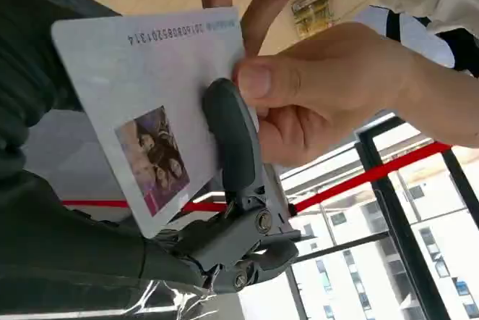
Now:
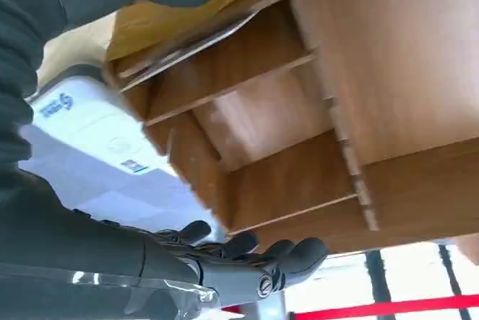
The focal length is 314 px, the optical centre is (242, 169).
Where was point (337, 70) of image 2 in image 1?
out of view
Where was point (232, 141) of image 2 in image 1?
out of view
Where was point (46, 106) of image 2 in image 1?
out of view
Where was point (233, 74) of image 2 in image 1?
out of view
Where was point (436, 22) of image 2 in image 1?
out of view
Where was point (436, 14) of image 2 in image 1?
out of view
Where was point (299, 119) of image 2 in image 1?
out of view
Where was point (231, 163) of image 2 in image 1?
out of view
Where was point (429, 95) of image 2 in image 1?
out of view
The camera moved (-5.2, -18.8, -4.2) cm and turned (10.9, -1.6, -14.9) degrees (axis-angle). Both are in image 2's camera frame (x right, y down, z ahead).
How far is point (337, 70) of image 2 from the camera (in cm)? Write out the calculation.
In image 1: out of view, so can't triangulate
Estimated depth ≈ 18.8 cm
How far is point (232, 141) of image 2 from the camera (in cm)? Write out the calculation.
In image 1: out of view, so can't triangulate
Estimated depth ≈ 23.4 cm
